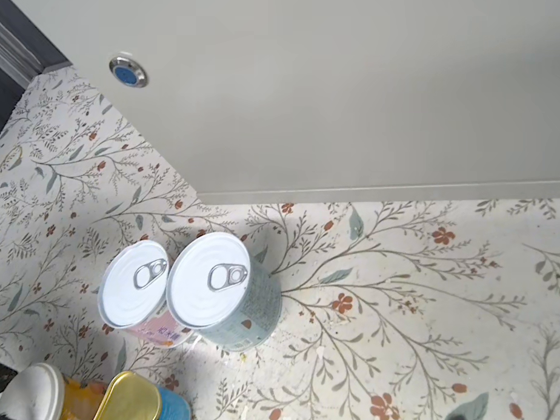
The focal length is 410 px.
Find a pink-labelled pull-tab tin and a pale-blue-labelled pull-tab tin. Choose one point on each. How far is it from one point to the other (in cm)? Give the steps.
Pink-labelled pull-tab tin: at (133, 288), depth ≈ 34.9 cm
Pale-blue-labelled pull-tab tin: at (214, 282), depth ≈ 31.3 cm
Gap in the image plane ≈ 7.4 cm
Depth gap = 34.9 - 31.3 = 3.6 cm
Total distance = √(gap in the image plane² + depth gap²) = √(7.4² + 3.6²) = 8.2 cm
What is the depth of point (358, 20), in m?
0.21
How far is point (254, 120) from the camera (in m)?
0.30
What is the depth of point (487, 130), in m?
0.25
